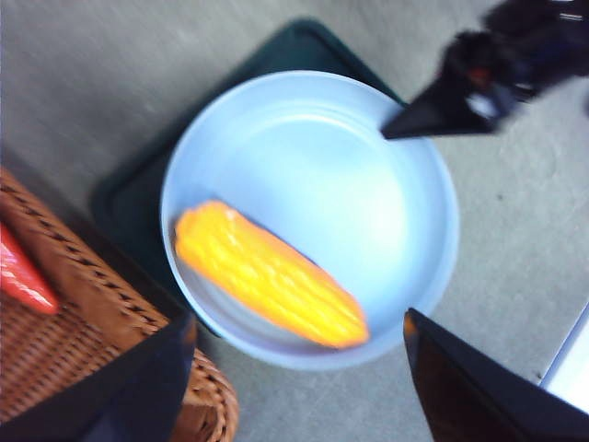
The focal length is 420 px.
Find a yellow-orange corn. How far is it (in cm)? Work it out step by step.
Pixel: (268, 273)
Edge pixels: (252, 310), (293, 248)
Span in the image = √((293 − 252)² + (310 − 248)²) = 74 px
True span ≈ 5.2 cm
Distance = focal length × true span / span in the image = 420 × 5.2 / 74 = 29.5 cm
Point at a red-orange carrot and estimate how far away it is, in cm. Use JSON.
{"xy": [23, 275], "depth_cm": 28.1}
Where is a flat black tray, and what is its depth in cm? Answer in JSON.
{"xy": [120, 203], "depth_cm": 33.1}
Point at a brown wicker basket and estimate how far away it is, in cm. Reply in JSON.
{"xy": [78, 287], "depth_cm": 28.1}
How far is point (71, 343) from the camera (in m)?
0.30
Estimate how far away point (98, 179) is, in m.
0.34
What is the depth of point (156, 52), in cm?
36.8
